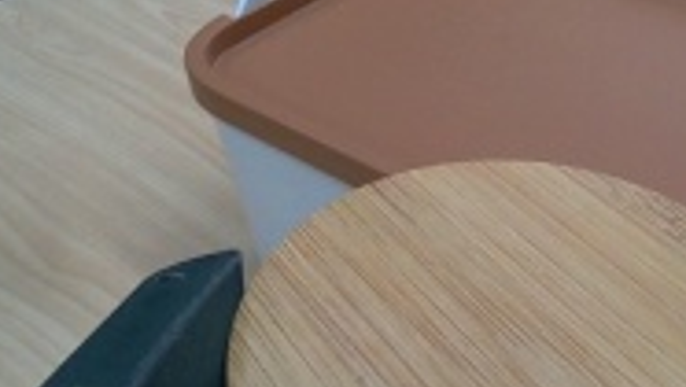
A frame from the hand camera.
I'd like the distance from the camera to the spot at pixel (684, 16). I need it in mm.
306 mm
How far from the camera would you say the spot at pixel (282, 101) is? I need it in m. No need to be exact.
0.28 m
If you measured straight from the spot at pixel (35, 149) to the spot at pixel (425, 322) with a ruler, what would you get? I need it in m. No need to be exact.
0.39 m
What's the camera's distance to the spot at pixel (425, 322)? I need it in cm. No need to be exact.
8 cm
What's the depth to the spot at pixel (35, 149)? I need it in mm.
429 mm
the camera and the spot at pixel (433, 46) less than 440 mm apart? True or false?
true
